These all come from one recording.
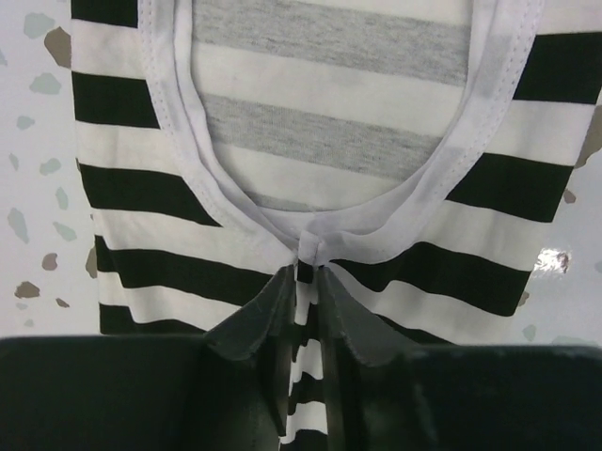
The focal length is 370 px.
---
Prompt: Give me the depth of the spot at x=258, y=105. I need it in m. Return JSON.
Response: {"estimate_m": 0.154}

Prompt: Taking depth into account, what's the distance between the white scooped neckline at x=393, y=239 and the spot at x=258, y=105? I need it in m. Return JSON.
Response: {"estimate_m": 0.079}

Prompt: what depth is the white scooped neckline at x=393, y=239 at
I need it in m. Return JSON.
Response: {"estimate_m": 0.150}

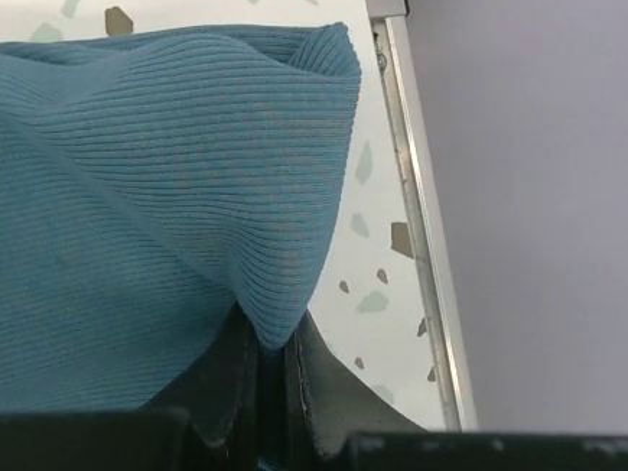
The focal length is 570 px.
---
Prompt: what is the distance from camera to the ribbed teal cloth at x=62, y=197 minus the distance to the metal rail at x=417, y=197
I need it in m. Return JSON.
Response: {"estimate_m": -0.116}

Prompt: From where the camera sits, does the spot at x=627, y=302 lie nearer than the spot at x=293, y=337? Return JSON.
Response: {"estimate": false}

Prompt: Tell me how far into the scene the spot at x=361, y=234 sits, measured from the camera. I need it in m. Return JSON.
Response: {"estimate_m": 0.214}

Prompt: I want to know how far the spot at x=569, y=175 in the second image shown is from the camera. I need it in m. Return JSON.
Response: {"estimate_m": 0.223}

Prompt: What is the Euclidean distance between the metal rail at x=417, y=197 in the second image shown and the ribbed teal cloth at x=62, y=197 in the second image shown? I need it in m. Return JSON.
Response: {"estimate_m": 0.156}

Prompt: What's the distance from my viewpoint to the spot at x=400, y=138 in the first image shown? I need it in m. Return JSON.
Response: {"estimate_m": 0.147}

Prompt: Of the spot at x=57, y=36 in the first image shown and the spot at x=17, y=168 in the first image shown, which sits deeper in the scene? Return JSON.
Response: {"estimate": "spot at x=17, y=168 in the first image shown"}

